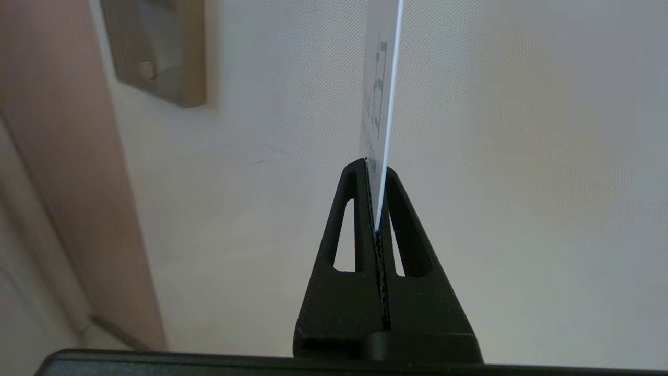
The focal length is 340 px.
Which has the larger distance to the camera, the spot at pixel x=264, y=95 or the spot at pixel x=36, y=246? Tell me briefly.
The spot at pixel x=36, y=246 is farther.

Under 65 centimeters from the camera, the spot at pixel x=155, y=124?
yes

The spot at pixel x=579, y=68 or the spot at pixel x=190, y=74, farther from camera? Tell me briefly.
The spot at pixel x=190, y=74 lies farther out.

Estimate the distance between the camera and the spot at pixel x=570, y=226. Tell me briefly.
I'd say 21.3 centimeters.

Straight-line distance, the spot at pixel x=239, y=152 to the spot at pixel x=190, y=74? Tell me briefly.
I get 6.9 centimeters.

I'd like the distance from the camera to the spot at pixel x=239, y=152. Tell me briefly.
It's roughly 28.1 centimeters from the lens.

